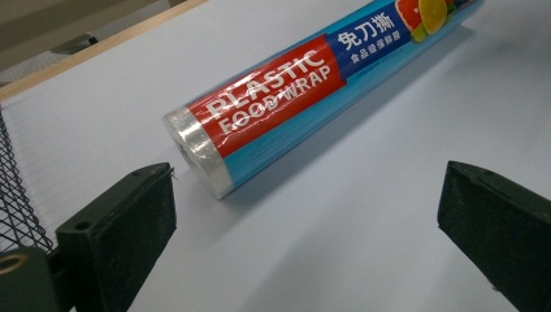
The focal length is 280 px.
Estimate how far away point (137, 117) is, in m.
0.258
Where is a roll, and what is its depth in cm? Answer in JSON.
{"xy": [312, 91], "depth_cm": 18.1}
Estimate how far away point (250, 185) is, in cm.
19.1
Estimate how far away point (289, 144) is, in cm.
18.7
